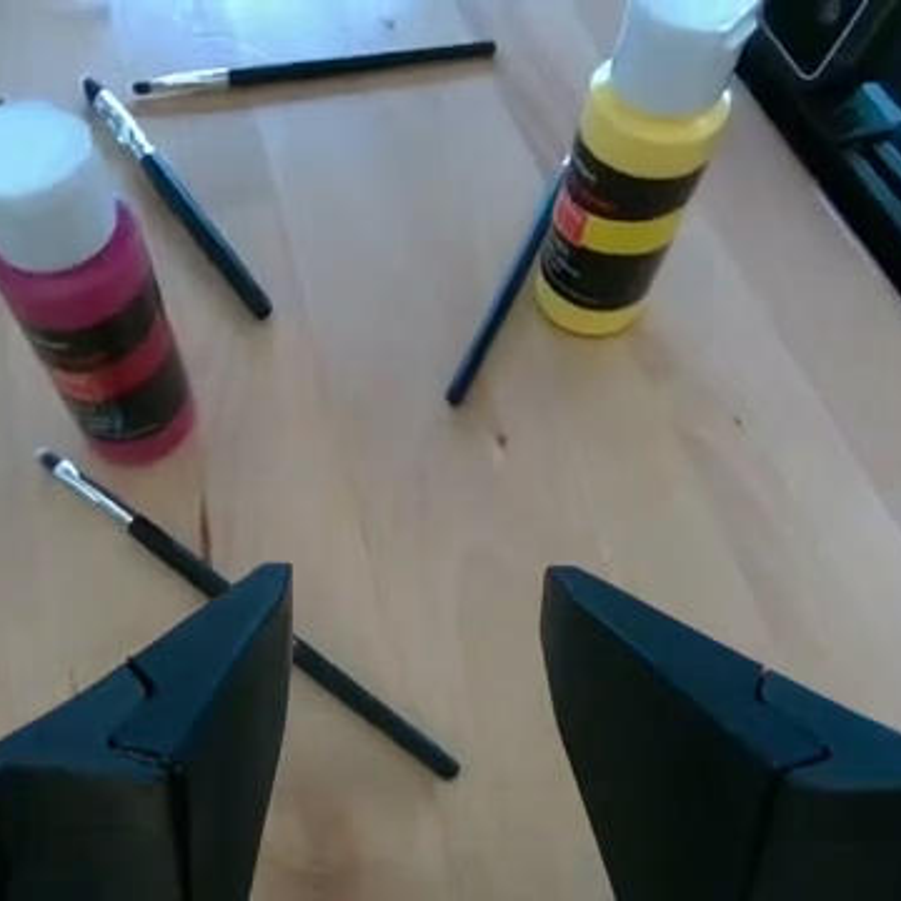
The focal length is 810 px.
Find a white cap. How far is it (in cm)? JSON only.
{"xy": [23, 161], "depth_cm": 15.2}
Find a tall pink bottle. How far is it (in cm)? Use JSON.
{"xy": [63, 251], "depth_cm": 16.2}
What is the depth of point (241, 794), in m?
0.077
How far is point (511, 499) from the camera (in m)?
0.225
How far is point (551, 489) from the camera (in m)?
0.226
